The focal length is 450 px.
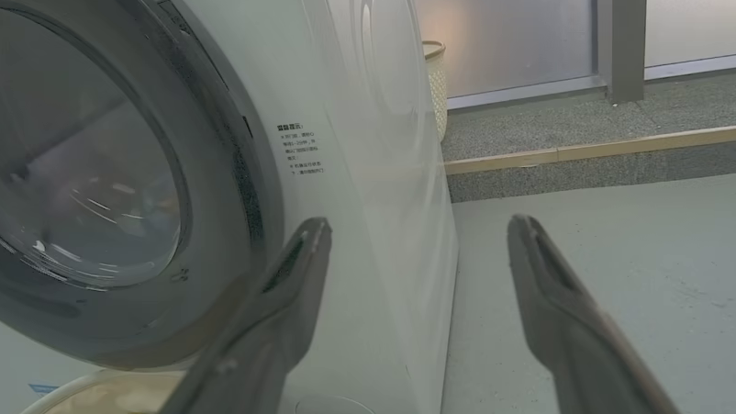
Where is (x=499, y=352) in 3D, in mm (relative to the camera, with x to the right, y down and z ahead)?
(213, 235, 738)

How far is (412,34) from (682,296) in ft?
2.050

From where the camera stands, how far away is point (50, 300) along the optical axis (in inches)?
21.73

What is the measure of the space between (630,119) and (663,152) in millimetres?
124

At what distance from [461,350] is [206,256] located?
472 millimetres

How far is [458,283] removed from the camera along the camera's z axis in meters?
0.895

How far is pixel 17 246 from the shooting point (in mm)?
566

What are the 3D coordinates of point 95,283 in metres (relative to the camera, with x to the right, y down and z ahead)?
(-0.311, 0.086, 0.558)

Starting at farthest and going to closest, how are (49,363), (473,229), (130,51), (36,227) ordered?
(473,229) > (49,363) > (36,227) > (130,51)

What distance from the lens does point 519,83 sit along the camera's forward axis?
1.247 m

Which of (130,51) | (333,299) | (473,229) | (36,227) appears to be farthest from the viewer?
(473,229)

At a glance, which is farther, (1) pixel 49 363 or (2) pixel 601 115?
(2) pixel 601 115

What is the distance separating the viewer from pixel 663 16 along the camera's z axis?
1060 millimetres

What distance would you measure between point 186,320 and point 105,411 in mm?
262

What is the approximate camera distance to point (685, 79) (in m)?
1.104

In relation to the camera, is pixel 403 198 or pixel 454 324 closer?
pixel 403 198

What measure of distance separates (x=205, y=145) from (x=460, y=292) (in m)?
0.618

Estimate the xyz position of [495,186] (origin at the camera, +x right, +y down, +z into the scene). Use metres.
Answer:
(0.310, -0.048, 1.084)

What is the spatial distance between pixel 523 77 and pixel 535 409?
0.912 meters

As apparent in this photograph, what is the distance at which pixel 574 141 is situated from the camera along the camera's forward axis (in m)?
1.006

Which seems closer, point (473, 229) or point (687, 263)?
point (687, 263)

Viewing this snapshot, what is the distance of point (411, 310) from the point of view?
564mm

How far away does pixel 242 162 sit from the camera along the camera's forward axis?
14.94 inches
